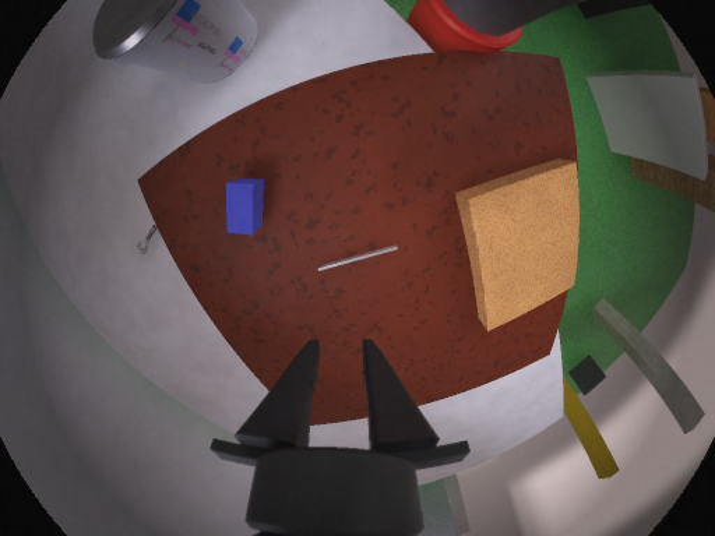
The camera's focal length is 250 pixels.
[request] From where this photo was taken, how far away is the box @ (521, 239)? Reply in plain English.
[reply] The box @ (521, 239) sits about 0.186 meters away.
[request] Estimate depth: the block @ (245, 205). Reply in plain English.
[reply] Roughly 0.165 meters.
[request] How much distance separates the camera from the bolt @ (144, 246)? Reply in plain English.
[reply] Roughly 0.189 meters from the viewpoint.
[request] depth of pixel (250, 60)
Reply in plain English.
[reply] Estimated at 0.132 meters.
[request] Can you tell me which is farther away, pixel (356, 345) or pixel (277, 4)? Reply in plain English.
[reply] Pixel (356, 345) is the more distant one.
